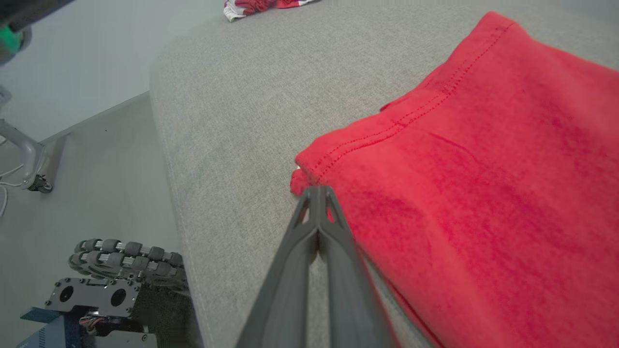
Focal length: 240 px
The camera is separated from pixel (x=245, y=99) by 9.4 in.
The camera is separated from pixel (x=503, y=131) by 4.6 in.
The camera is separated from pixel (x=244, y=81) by 10.1 in.
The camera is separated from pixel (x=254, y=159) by 7.6 in.
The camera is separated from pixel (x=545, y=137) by 4.2 in.
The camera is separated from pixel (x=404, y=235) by 4.0 in.
